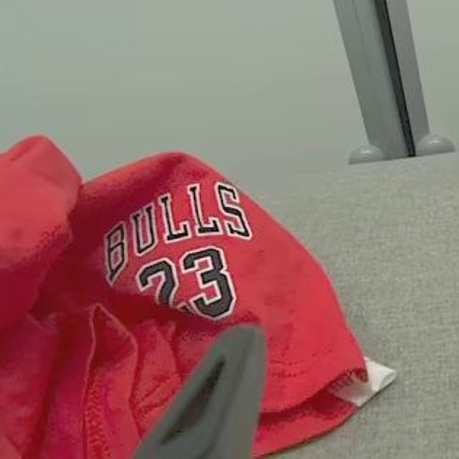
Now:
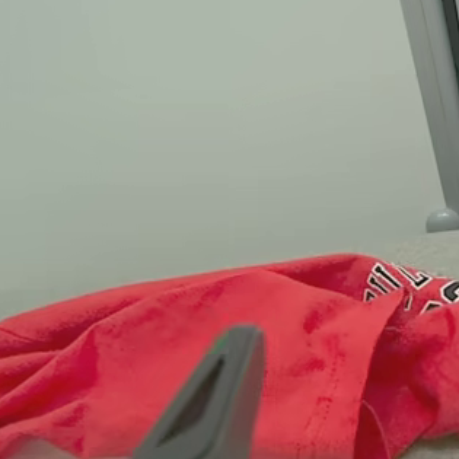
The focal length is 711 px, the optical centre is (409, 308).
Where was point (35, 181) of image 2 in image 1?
out of view
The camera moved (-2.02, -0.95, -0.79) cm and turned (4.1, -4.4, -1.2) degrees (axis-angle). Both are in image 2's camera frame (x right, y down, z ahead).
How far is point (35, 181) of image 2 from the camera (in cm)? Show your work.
In image 1: out of view, so can't triangulate
Depth by eye: about 81.3 cm
